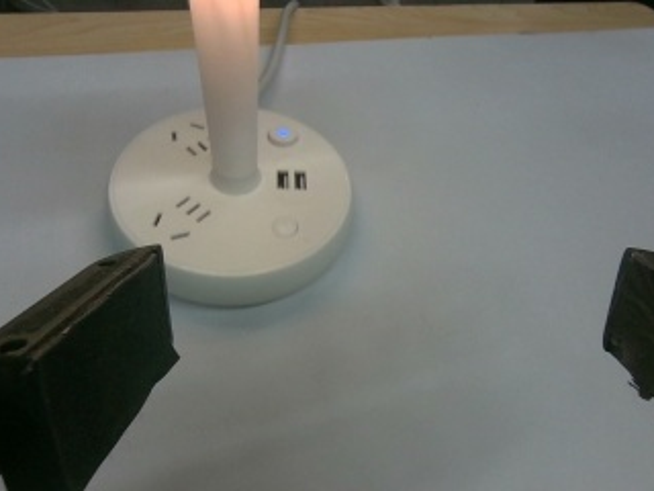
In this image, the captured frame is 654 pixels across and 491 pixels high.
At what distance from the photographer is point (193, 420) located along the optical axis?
17.8 cm

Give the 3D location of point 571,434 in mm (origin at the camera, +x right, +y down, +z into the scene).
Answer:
(109, 85, 192)

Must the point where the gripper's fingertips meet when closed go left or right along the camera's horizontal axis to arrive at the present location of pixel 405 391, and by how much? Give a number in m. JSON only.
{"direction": "right", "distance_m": 0.021}

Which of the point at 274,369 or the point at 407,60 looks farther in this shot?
the point at 407,60

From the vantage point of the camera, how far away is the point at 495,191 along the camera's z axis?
28.2 centimetres

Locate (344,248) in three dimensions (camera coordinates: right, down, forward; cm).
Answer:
(0.9, 0.2, 23.8)

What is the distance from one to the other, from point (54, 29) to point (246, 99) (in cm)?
28.3

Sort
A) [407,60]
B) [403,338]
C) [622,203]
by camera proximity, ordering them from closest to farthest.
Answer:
[403,338] → [622,203] → [407,60]

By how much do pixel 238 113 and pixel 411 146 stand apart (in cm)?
15.1

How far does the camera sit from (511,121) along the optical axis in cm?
33.1

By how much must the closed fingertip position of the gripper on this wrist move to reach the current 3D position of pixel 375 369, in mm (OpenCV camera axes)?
(7, 48, 87)

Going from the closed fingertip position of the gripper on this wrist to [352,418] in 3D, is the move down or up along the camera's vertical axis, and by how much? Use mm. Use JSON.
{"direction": "down", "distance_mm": 65}

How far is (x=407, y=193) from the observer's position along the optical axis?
10.61 inches

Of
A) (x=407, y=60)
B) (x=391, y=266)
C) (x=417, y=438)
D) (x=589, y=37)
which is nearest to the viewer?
(x=417, y=438)

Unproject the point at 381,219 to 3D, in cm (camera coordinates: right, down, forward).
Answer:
(3.1, -1.5, 25.4)

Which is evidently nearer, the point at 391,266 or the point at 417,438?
the point at 417,438

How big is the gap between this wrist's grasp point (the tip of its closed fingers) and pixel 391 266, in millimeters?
124

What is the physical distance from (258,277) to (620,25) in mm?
557

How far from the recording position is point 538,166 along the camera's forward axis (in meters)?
0.303

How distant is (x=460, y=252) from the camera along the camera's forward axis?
247mm

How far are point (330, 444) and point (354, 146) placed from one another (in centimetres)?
18.3

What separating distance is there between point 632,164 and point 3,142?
414mm

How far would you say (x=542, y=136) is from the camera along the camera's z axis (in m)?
0.324

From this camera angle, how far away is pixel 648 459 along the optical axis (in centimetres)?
19.0

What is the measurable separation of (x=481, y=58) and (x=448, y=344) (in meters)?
0.282

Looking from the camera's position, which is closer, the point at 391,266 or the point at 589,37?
the point at 391,266

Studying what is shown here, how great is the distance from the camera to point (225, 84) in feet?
0.552
